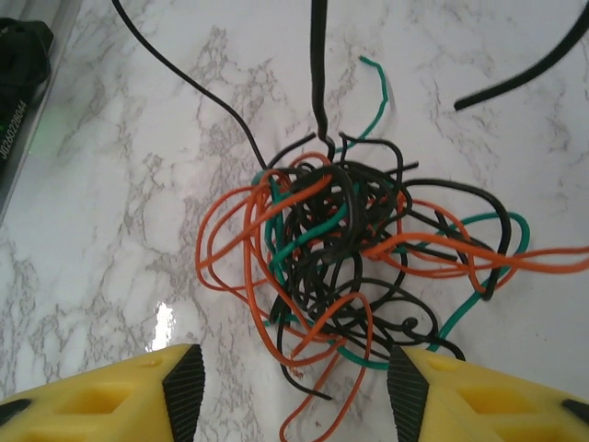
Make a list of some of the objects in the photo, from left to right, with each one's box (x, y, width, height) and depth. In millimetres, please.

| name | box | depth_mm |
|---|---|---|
| black wire | [112, 0, 155, 169] | 266 |
| green wire | [336, 56, 53, 97] | 214 |
| black wire | [402, 318, 64, 43] | 158 |

